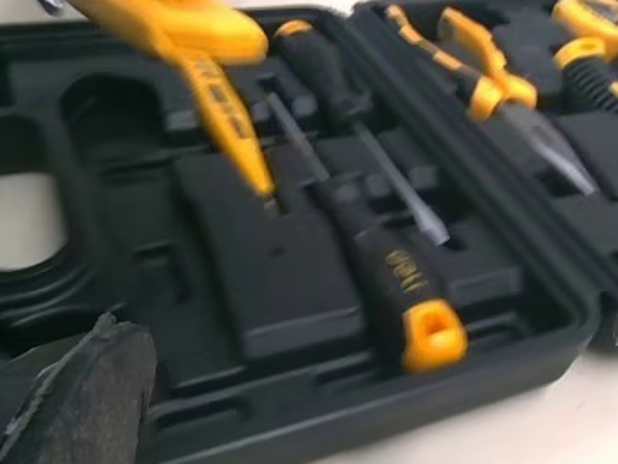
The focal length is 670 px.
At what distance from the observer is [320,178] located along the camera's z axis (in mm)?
252

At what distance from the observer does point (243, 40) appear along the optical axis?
0.207m

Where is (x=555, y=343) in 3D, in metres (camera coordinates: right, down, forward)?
(0.071, 0.032, 0.189)

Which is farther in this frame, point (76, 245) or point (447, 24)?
point (447, 24)

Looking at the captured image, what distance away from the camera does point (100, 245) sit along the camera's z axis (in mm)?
212

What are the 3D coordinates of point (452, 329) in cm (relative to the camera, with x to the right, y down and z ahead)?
(4.2, 2.8, 19.3)

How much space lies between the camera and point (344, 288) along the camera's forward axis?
209 millimetres

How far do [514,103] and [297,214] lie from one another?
127mm

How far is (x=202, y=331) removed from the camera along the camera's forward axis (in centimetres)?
20.0

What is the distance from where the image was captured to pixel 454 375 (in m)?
0.178

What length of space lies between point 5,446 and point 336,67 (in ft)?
0.860

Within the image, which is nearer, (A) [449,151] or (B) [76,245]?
(B) [76,245]

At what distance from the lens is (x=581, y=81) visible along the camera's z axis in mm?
321

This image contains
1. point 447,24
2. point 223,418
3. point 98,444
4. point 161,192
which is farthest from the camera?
point 447,24

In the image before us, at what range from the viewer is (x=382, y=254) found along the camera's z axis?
215 mm

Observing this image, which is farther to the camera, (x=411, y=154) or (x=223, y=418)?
(x=411, y=154)

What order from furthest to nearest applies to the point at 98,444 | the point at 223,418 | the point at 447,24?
the point at 447,24, the point at 223,418, the point at 98,444

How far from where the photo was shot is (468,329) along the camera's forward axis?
206 millimetres

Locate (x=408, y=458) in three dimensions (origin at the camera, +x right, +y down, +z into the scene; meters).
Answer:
(0.027, 0.062, 0.180)

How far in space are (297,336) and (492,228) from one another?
3.36 inches

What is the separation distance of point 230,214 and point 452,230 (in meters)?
0.078

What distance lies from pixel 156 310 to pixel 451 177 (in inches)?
4.76
